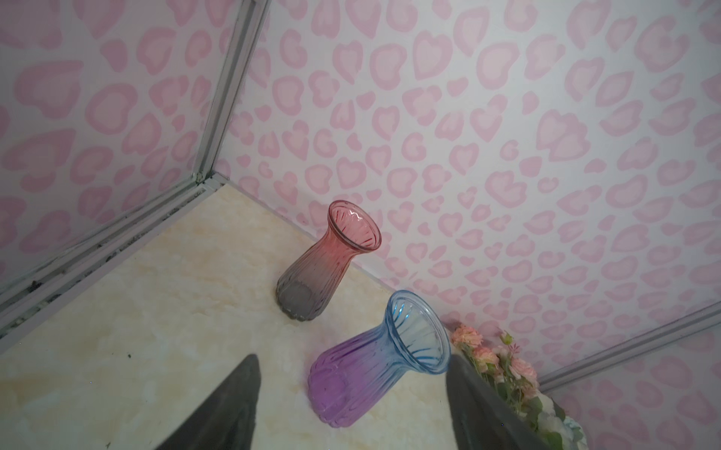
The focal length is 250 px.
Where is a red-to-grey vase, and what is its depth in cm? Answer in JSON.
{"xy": [324, 268], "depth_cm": 41.6}
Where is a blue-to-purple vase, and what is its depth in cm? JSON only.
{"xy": [371, 370], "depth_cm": 32.8}
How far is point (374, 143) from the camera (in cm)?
55.3
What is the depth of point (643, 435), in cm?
62.7
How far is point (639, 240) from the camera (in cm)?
57.6
